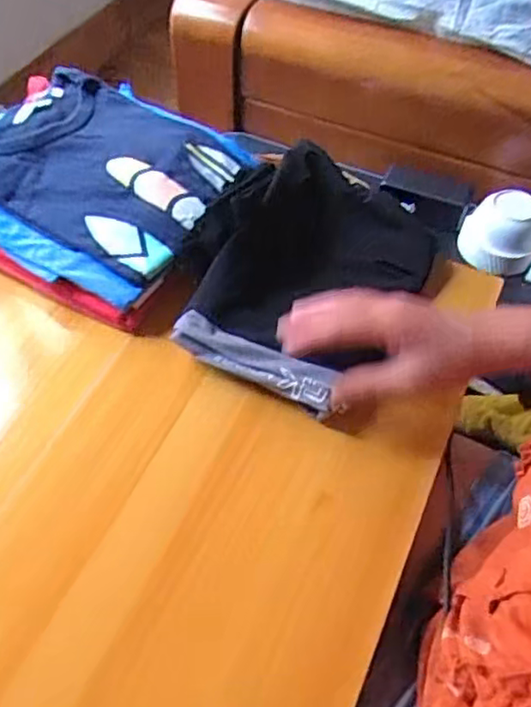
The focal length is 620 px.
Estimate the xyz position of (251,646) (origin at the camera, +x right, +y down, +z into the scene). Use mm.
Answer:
(-10, 206, 434)

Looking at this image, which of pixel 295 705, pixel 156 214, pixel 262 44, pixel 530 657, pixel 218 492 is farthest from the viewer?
pixel 262 44

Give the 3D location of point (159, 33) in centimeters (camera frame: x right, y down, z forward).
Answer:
(-28.0, -84.1, 165.1)

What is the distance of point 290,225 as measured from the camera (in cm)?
58.9

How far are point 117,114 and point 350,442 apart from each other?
0.44 metres

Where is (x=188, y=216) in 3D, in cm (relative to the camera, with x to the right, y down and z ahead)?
(-7.4, -13.2, 60.2)

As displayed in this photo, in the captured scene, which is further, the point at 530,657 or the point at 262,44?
the point at 262,44

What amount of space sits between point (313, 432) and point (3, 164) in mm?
405

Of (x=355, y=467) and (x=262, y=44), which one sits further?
(x=262, y=44)

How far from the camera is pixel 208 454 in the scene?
0.51 meters

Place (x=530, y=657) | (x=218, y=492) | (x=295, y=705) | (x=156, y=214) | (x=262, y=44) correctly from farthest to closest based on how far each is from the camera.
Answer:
(x=262, y=44) → (x=156, y=214) → (x=218, y=492) → (x=295, y=705) → (x=530, y=657)

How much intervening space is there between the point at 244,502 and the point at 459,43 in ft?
2.46

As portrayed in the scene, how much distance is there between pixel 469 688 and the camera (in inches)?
10.67

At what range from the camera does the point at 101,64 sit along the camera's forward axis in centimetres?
185.7

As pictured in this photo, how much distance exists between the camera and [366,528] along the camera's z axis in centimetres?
47.4

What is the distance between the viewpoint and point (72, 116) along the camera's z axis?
66.8cm

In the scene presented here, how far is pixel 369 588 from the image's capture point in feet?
1.48

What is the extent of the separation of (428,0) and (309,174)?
483mm

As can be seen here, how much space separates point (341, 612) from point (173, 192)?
0.41m

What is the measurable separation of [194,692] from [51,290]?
0.37 metres

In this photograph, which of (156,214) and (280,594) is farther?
(156,214)

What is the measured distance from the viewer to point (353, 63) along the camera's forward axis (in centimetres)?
93.7

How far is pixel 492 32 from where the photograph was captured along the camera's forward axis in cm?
87.6
